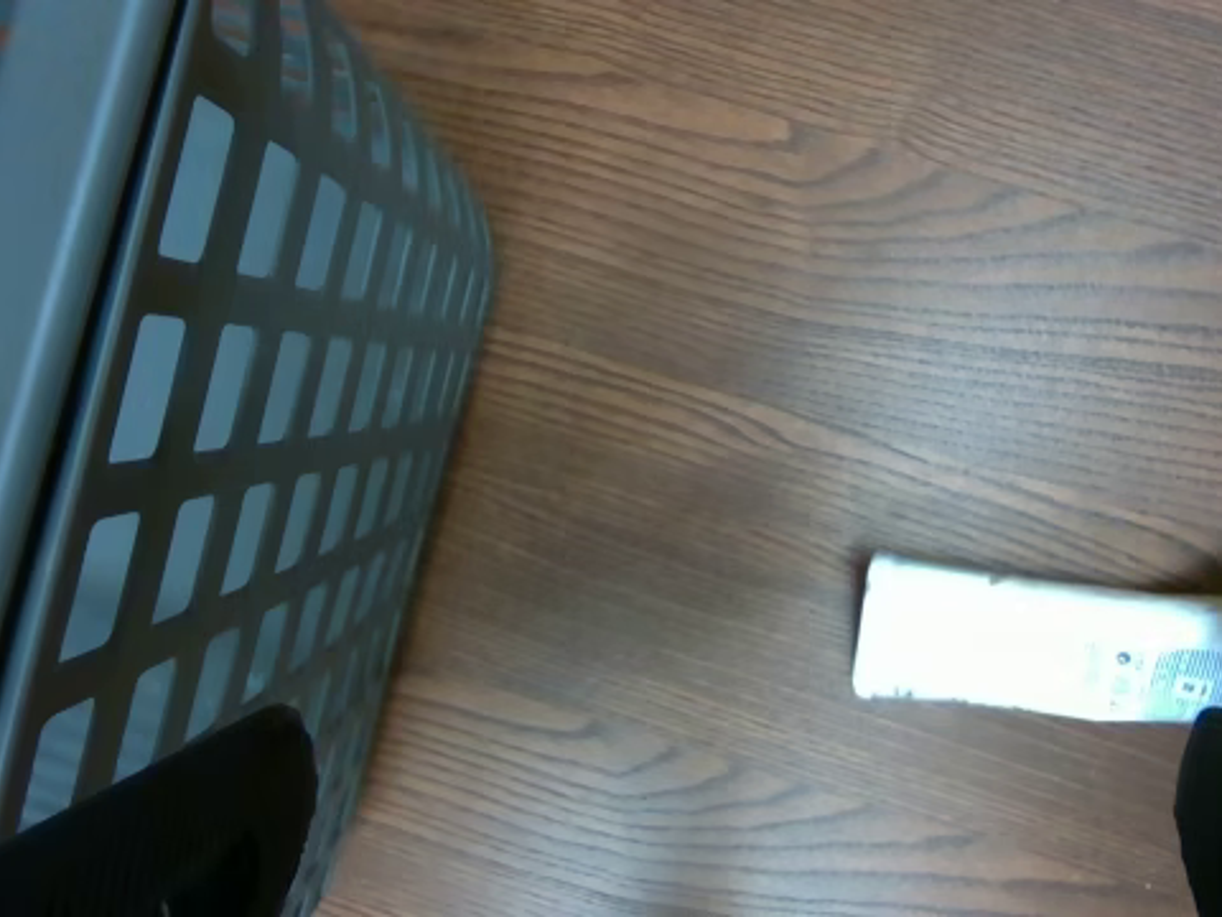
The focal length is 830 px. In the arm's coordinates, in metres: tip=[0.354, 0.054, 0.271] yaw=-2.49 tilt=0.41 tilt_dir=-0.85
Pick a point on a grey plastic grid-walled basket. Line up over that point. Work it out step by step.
Grey plastic grid-walled basket: pixel (255, 408)
Spot straight below the gripper: (747, 509)
Error right in the image ~ -0.105 m
Error up in the image ~ 0.040 m
Image right, in the arm's axes = (cos(yaw), sin(yaw)) = (cos(-2.49), sin(-2.49)) = (-0.795, -0.606)
Image up, in the arm's axes = (-sin(yaw), cos(yaw)) = (0.606, -0.795)
Move = error right * image right + error up * image up = -0.105 * (-0.795, -0.606) + 0.040 * (0.606, -0.795) = (0.108, 0.032) m
Goal = tip + move = (0.354, 0.054) + (0.108, 0.032) = (0.462, 0.086) m
Distance to move = sqrt(0.108**2 + 0.032**2) = 0.113 m
Lined up already (within 0.02 m)? 0.113 >= 0.02, so no
